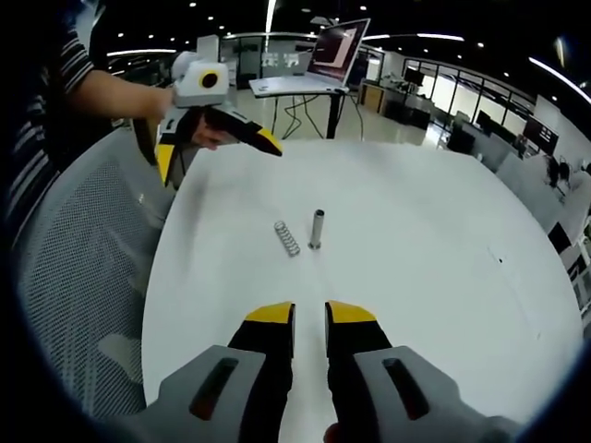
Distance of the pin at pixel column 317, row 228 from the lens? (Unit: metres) 0.222 m.
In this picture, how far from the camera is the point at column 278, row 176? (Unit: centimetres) 36.6 cm.
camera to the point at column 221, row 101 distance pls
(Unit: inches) 8.8 in.
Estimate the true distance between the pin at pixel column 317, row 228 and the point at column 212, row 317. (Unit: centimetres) 15.3 cm.
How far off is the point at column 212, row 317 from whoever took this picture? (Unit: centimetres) 16.8 cm.
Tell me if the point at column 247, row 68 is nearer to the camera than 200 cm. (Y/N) N.
